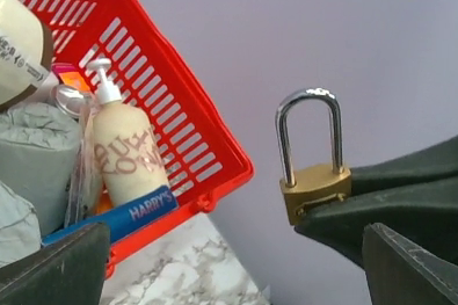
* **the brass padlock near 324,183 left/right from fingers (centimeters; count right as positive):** 3.6
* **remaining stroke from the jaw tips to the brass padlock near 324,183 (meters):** 0.039
